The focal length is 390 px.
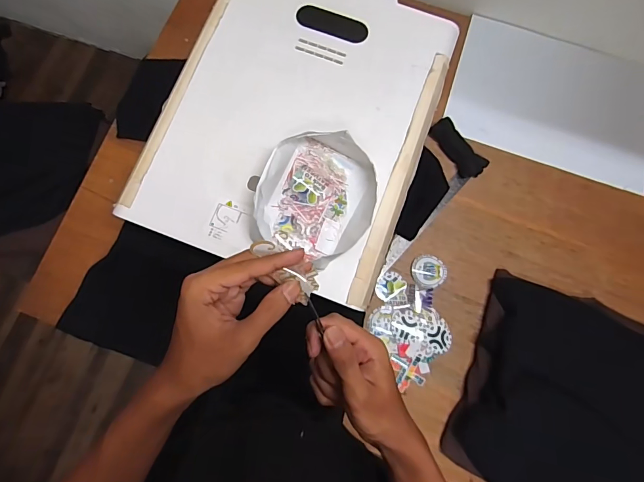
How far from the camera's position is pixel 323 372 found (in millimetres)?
372

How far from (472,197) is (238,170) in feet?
1.532

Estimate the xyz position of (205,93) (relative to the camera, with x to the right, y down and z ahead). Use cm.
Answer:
(-18.5, -23.4, 58.7)

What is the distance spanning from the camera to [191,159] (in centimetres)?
57.3

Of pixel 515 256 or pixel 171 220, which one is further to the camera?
pixel 515 256

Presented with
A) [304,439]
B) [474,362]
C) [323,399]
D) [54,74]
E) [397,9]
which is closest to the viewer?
[323,399]

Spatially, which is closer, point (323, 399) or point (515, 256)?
point (323, 399)

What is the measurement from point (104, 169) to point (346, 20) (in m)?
0.529

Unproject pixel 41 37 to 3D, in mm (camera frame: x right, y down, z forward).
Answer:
(-1287, -931, 1616)

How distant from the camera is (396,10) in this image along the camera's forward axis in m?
0.638

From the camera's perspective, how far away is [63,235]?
68.3 centimetres

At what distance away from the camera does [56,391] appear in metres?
1.383

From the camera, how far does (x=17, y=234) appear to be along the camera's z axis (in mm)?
955

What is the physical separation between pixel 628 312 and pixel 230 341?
783mm

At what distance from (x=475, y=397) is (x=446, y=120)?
0.507 m

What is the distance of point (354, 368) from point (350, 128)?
38.4cm

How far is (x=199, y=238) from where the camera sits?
56.3cm

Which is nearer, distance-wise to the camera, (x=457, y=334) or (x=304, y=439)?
(x=304, y=439)

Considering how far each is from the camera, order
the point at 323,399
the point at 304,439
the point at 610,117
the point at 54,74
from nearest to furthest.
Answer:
the point at 323,399 → the point at 304,439 → the point at 610,117 → the point at 54,74

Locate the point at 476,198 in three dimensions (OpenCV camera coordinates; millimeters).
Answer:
(297, -85, 782)

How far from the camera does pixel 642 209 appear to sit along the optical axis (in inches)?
30.25

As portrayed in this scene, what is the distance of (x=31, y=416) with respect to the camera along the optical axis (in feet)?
4.488

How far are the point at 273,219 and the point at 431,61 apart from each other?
365 millimetres
